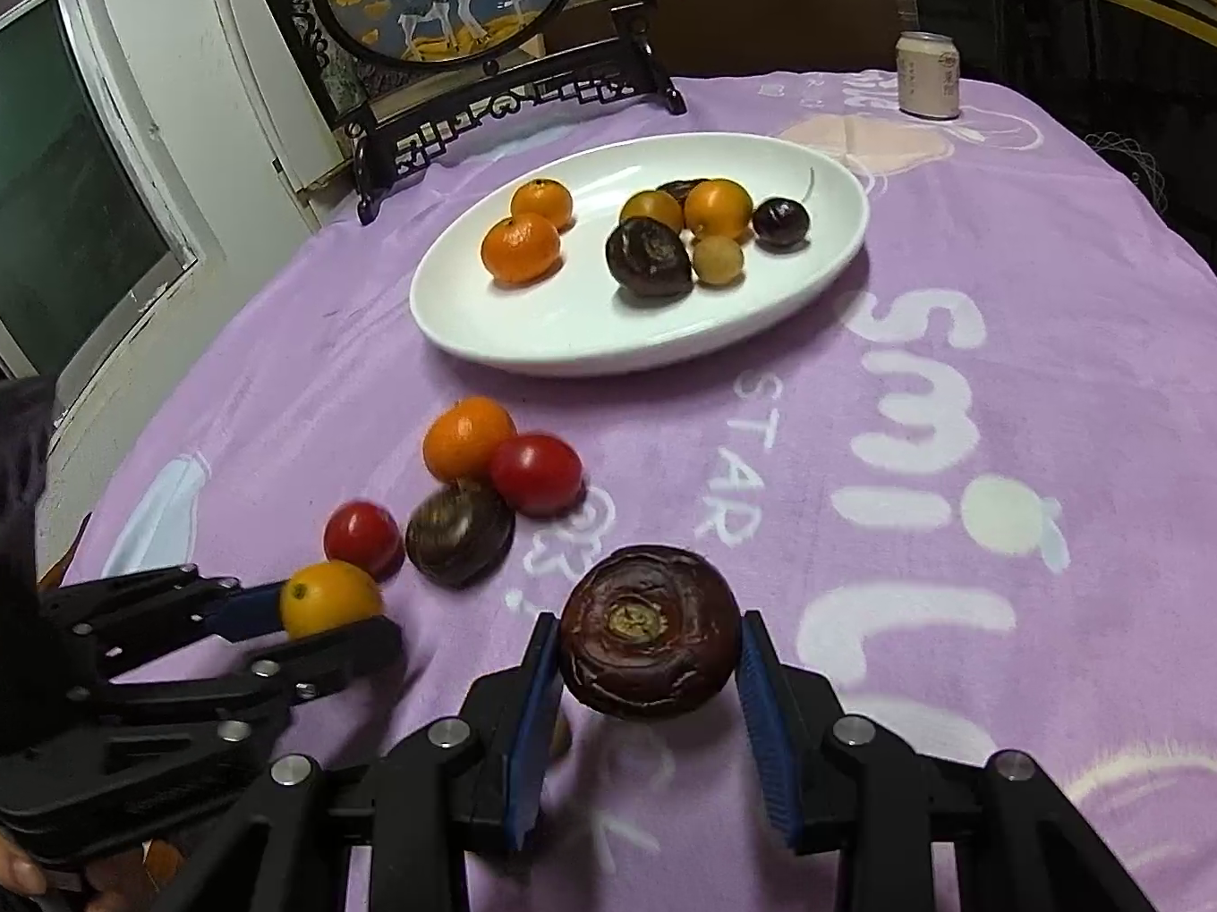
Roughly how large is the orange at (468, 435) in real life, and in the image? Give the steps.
True span ≈ 3.6 cm
Edge pixels: (440, 480), (492, 399)
Span in the image = √((492 − 440)² + (480 − 399)²) = 96 px
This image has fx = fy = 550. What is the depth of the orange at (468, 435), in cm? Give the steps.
Depth = focal length × true span / span in the image = 550 × 3.6 / 96 = 20.6 cm
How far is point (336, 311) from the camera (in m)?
0.359
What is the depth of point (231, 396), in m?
0.331
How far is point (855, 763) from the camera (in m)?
0.069
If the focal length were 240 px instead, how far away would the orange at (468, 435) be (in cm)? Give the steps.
Depth = focal length × true span / span in the image = 240 × 3.6 / 96 = 9.0 cm
